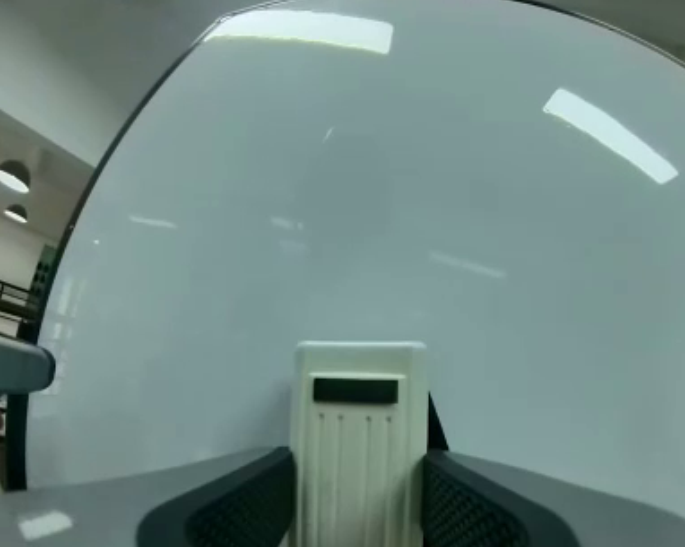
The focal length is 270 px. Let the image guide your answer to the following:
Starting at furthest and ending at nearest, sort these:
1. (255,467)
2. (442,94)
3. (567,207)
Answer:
(442,94)
(567,207)
(255,467)

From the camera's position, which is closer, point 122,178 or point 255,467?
point 255,467

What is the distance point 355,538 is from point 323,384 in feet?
0.208

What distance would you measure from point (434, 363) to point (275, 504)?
0.328 feet

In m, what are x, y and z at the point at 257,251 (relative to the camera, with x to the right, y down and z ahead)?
(-0.057, -0.015, 0.182)

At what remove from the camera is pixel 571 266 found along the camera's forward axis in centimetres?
13.4

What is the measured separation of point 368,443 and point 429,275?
98 mm

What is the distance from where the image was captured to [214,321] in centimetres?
16.8

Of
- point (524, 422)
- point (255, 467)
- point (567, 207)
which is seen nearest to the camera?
point (255, 467)

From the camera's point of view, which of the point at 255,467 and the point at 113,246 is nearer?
the point at 255,467

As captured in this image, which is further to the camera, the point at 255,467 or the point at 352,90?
the point at 352,90

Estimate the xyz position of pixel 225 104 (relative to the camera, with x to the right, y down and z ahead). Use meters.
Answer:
(-0.128, -0.188, 0.273)

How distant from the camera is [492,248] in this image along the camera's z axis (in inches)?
5.86

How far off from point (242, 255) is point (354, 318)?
9.0 cm

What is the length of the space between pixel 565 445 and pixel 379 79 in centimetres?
31.5

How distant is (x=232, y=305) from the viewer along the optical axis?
0.170 meters

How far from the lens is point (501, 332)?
0.429ft

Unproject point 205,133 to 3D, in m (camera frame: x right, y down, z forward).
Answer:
(-0.140, -0.147, 0.258)

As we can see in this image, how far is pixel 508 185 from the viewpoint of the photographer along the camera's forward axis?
164 mm

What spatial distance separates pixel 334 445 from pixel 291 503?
31 mm

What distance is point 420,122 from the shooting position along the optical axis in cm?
20.1

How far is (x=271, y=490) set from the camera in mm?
73

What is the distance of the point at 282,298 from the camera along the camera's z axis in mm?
164
